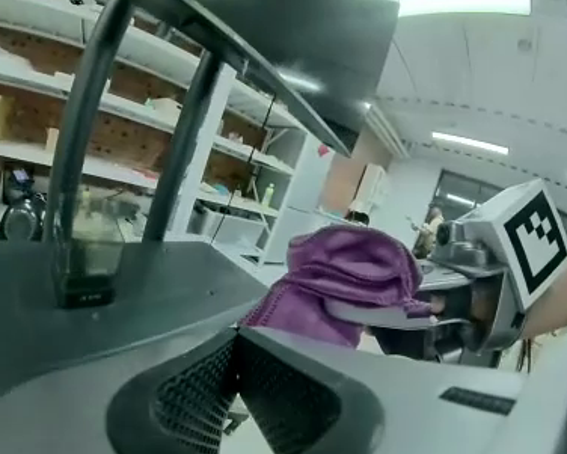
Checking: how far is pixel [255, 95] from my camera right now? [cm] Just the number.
156.3

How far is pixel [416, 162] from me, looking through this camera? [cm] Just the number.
478.4

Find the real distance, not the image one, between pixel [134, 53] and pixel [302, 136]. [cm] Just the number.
162.3

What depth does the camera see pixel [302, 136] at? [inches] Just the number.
85.6

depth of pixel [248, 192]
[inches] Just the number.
97.6

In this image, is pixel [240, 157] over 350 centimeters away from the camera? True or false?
false

